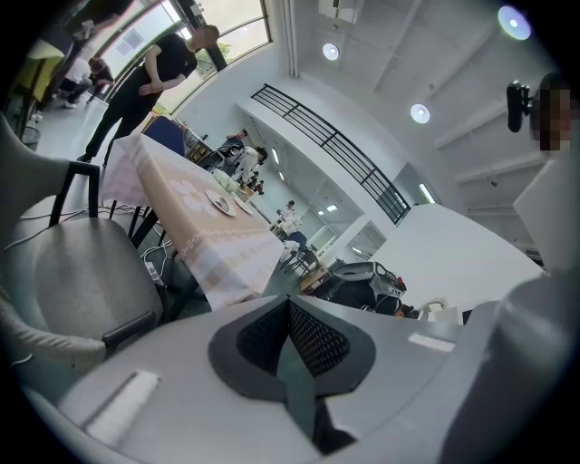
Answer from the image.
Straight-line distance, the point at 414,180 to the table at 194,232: 5.3m.
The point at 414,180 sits 3.3m from the camera.
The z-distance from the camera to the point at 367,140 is 3.2m.
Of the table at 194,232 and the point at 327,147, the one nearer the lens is the table at 194,232.
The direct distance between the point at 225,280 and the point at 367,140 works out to 4.6m.
